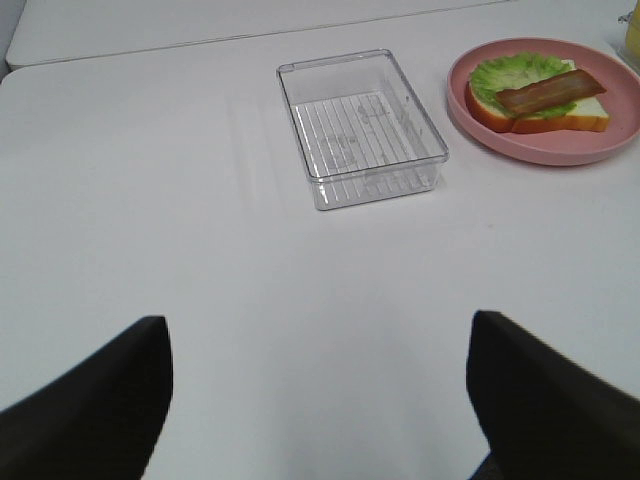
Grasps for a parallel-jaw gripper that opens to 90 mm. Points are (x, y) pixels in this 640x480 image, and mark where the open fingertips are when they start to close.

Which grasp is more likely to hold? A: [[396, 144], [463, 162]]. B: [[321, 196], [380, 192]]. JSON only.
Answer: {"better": "A", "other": "too_narrow"}

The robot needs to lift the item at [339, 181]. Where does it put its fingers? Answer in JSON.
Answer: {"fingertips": [[387, 119], [428, 111]]}

